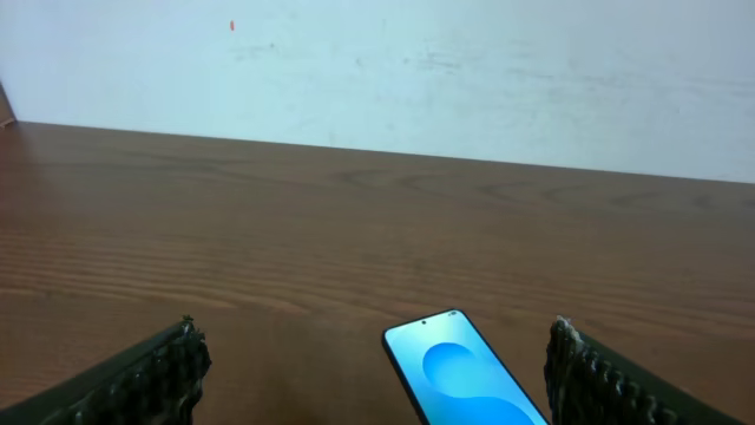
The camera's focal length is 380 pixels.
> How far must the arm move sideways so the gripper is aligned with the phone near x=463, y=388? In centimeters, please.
5.7 centimeters right
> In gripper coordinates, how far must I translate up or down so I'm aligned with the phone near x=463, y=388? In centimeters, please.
15.1 centimeters down
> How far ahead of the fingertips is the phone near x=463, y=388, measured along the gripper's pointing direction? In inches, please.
4.4 inches
